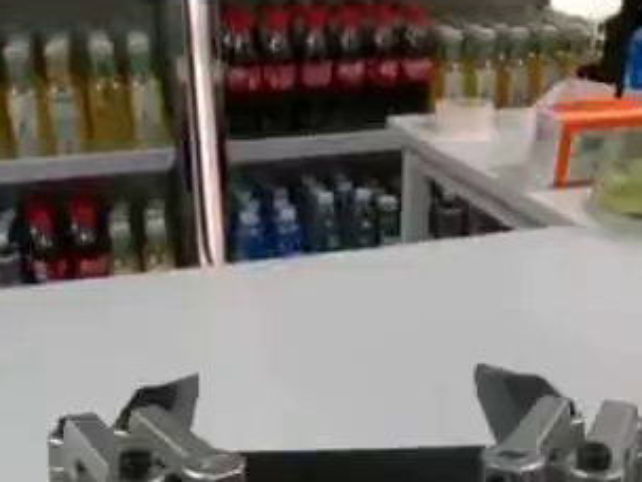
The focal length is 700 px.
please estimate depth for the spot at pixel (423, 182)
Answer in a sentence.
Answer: I'd say 4.2 feet.
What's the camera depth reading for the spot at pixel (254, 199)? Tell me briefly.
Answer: Close to 5.0 feet.
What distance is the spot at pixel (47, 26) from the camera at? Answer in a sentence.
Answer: The spot at pixel (47, 26) sits about 5.0 feet away.
